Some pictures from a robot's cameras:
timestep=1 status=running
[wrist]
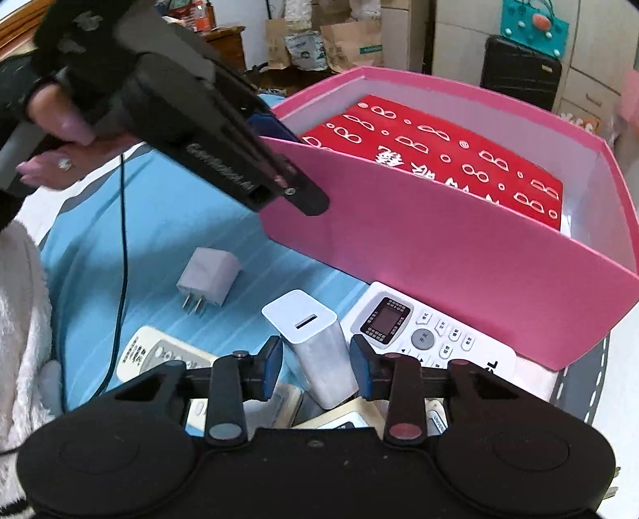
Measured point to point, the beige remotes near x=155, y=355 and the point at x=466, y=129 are 36.3 cm apart.
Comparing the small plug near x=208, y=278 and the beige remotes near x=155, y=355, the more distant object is the small plug.
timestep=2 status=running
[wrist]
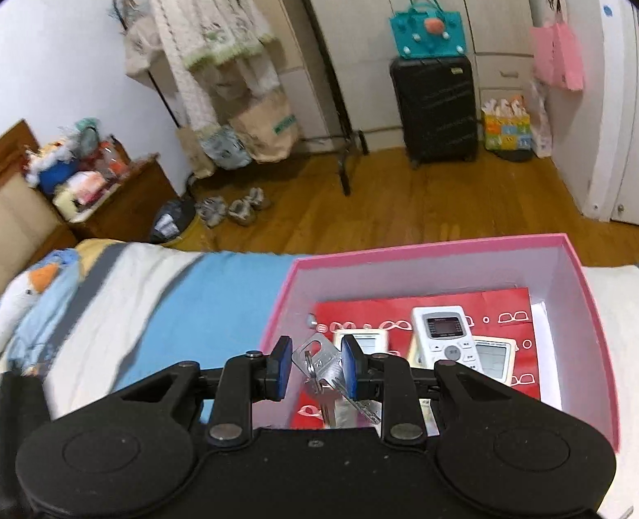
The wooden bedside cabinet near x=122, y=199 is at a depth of 101.0 cm.
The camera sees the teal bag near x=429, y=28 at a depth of 90.5 cm.
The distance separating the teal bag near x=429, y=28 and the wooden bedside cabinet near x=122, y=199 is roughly 140.5 cm.
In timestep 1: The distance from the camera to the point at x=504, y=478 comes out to 3.7 cm.
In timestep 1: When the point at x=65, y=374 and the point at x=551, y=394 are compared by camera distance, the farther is the point at x=65, y=374.
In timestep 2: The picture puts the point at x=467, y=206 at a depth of 111.2 cm.
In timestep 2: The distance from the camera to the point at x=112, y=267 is 69.9 cm.
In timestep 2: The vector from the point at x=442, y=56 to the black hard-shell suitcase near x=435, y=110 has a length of 25.9 cm.
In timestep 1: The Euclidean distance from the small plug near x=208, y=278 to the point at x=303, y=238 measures 8.5 cm.
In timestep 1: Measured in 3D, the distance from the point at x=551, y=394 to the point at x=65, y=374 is 41.6 cm.
